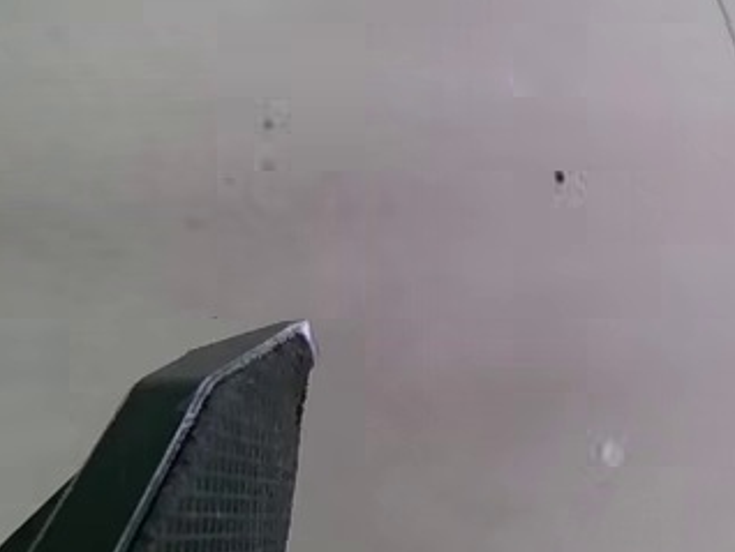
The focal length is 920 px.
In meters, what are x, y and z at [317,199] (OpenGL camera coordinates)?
(-0.010, 0.017, -0.208)

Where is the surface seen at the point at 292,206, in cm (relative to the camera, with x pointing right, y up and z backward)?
(-1.6, 1.5, -20.4)

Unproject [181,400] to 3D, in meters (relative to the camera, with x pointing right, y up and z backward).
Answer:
(-0.015, -0.010, -0.075)

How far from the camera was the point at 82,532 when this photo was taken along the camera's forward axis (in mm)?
65

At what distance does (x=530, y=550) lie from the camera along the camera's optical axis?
18.2 cm

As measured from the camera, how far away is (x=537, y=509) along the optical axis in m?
0.191

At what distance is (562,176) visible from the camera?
245 mm

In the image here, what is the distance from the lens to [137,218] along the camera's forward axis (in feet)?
0.611

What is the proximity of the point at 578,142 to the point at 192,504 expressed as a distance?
205 mm

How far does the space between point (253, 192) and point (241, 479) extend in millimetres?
126

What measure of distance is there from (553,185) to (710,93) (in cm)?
8.9

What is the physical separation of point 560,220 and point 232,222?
0.090m

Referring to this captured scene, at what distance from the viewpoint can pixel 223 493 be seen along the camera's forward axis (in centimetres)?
7.7

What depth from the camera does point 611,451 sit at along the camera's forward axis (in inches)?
8.31

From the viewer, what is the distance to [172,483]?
68mm

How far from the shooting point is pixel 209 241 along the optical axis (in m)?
0.191
